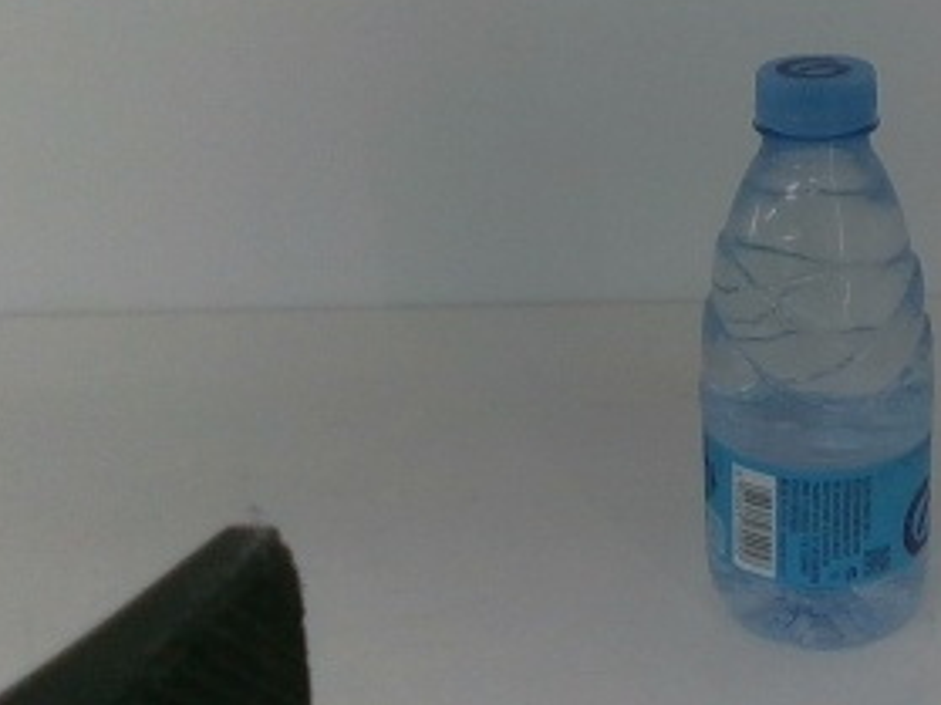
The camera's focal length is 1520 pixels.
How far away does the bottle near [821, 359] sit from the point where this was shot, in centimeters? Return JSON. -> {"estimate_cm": 39}
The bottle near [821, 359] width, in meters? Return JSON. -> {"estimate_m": 0.06}
